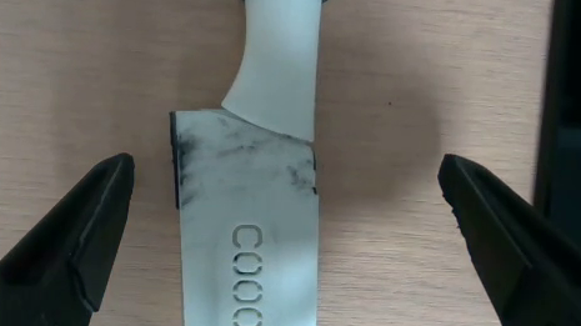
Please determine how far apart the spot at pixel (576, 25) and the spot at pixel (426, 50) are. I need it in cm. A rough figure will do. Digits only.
6

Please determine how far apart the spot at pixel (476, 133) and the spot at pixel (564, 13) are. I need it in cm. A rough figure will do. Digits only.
6

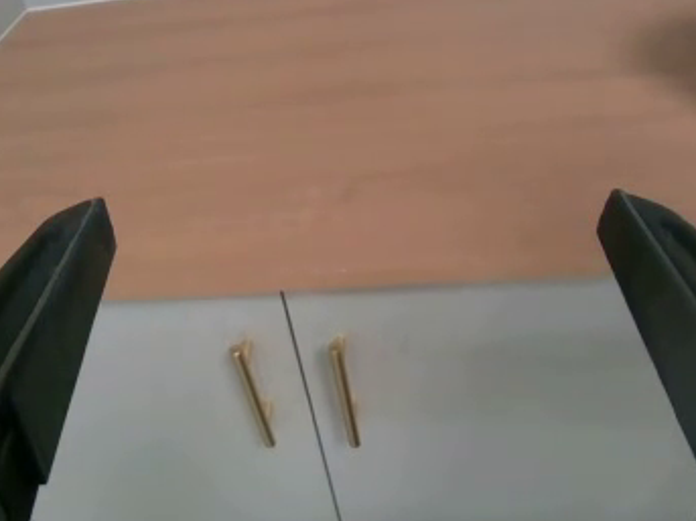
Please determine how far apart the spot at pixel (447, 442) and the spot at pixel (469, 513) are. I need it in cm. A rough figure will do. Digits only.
19

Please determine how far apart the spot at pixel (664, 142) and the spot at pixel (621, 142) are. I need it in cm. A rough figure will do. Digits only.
3

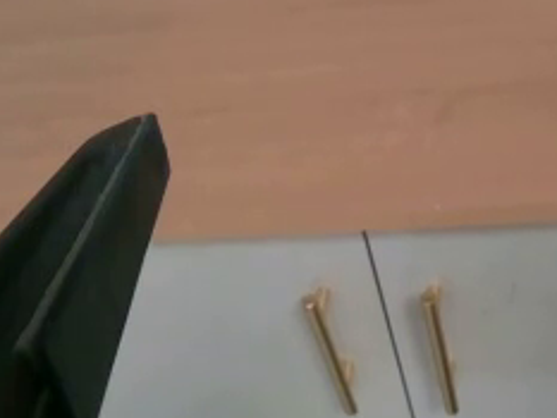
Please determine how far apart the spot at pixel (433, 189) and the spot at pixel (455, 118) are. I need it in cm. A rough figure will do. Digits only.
7

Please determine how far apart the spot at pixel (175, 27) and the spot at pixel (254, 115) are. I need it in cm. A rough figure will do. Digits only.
17

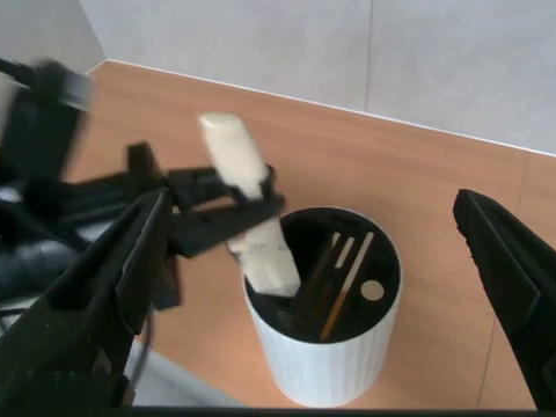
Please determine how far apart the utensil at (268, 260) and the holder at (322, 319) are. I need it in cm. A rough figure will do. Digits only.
7

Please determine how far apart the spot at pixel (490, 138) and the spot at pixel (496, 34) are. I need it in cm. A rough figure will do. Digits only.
20

